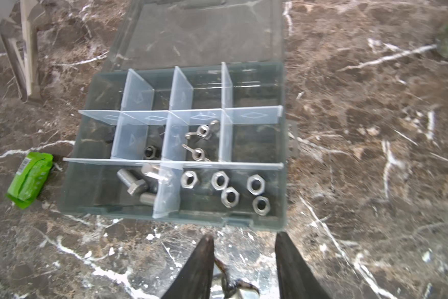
- How far is the grey organizer box at (188, 31) displaced sideways from the gripper fingers?
[a] 104 mm to the right
[b] 104 mm to the left
- [b] 104 mm to the left
